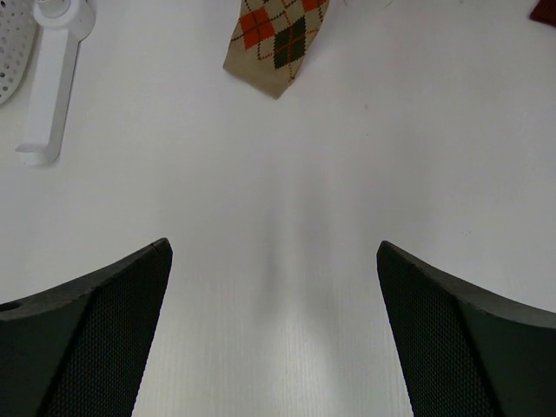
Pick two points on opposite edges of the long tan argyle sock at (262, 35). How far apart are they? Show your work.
True size: about 7.4 cm
Endpoints: (235, 27), (306, 50)
Apparent size = sqrt((306 - 235)^2 + (50 - 27)^2) = 75 px
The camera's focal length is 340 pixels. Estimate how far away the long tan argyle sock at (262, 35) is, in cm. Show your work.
Distance from the camera = focal length * true size / apparent size = 340 * 7.4 / 75 = 33.5 cm
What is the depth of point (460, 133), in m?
0.31
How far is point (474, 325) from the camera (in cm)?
7.6
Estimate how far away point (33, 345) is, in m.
0.07
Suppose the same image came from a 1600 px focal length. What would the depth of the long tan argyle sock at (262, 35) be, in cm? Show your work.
Distance from the camera = focal length * true size / apparent size = 1600 * 7.4 / 75 = 157.9 cm
